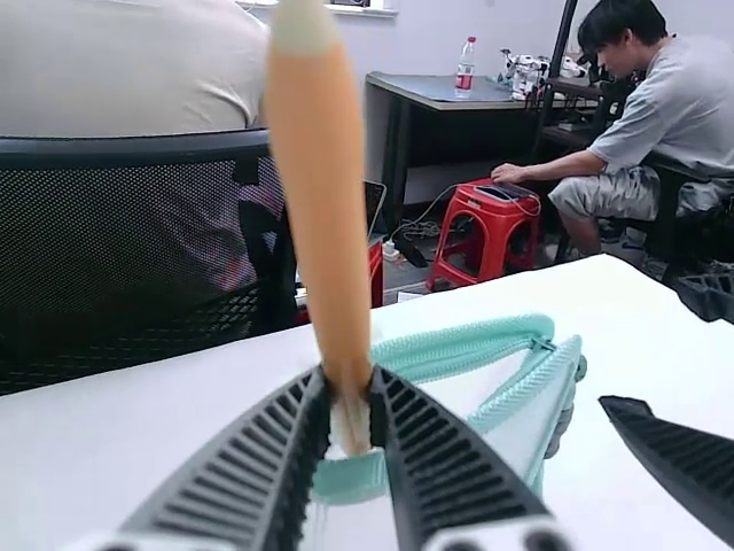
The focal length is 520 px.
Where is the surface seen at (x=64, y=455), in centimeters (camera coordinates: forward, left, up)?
(39.0, 22.8, -13.4)

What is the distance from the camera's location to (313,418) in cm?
11.1

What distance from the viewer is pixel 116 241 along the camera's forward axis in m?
0.579

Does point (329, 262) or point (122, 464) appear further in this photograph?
point (122, 464)

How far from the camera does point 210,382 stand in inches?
18.57

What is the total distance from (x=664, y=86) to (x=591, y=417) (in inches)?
62.59

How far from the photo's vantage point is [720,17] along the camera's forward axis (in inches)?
90.07

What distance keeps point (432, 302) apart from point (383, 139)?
6.929ft

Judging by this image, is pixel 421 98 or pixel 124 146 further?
pixel 421 98

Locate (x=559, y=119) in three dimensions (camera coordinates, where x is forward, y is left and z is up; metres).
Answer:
(2.568, -0.943, 0.774)

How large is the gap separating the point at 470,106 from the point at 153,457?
218.2cm

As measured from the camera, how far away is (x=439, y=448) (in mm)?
98

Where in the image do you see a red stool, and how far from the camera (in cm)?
(494, 229), 215.6 cm

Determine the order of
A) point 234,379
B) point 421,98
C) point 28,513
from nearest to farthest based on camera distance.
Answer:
point 28,513 < point 234,379 < point 421,98

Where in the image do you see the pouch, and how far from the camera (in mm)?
[483,350], 181 mm

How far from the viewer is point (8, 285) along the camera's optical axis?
0.556 meters

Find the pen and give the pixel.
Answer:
(315,207)

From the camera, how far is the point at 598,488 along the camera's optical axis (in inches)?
15.64

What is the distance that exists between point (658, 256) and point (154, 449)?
6.856ft

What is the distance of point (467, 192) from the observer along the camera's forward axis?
89.60 inches
